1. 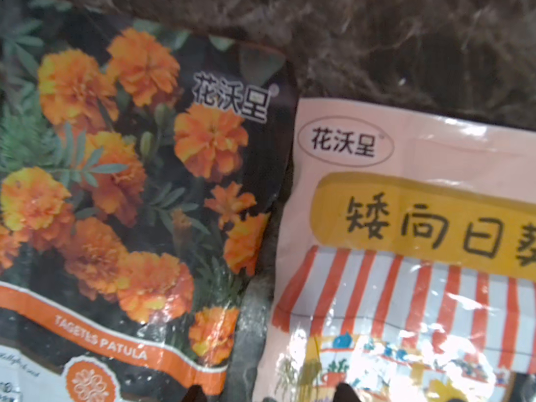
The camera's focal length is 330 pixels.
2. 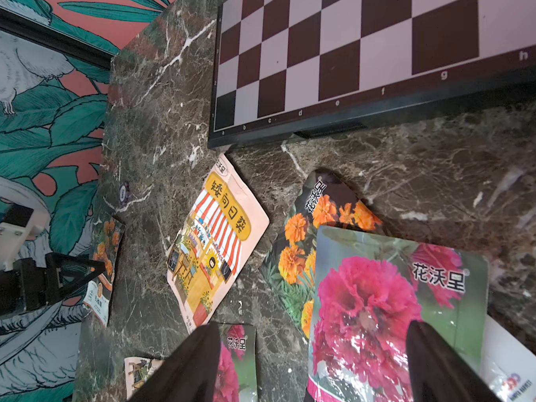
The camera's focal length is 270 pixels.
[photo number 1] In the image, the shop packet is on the right.
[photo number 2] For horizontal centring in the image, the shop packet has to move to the left.
